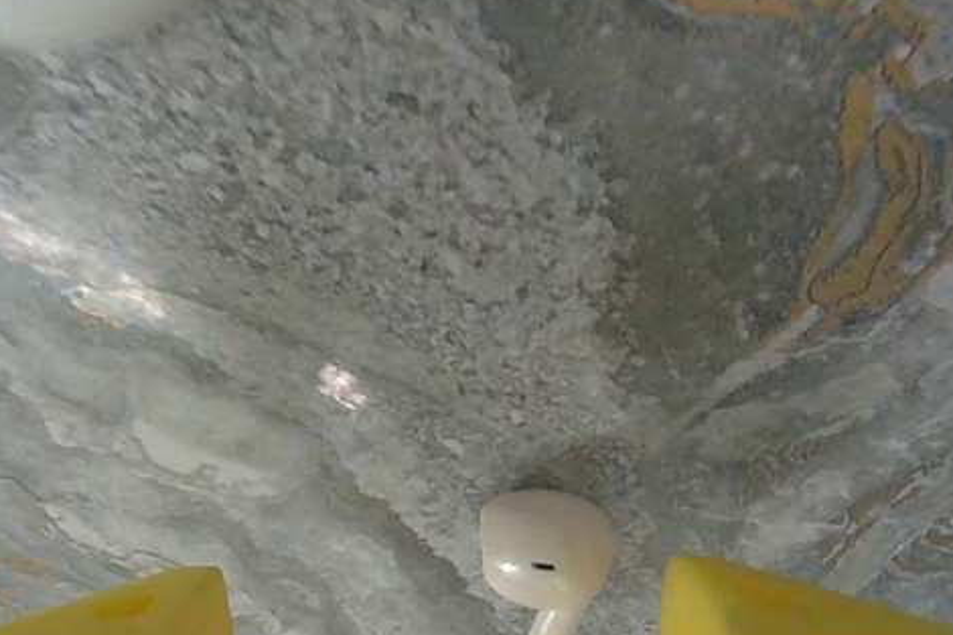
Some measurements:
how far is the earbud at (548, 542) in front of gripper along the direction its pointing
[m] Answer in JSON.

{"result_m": 0.011}

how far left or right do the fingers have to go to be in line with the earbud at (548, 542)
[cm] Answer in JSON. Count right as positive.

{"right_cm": 1.4}

